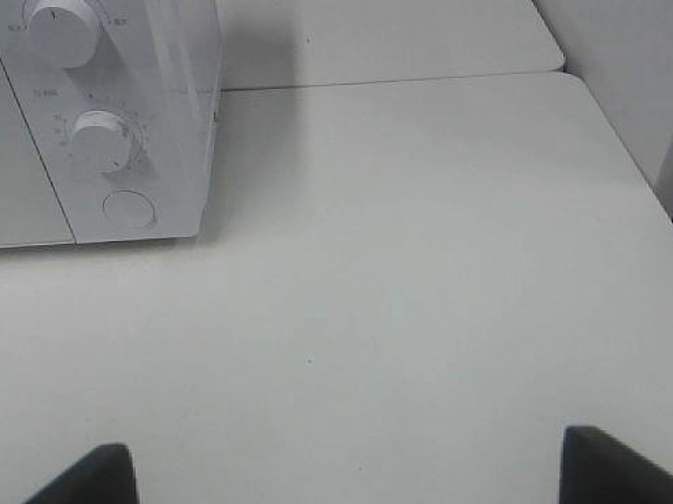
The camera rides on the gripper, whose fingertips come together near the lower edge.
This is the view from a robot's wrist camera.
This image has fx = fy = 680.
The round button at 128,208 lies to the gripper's left.
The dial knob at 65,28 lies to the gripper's left.
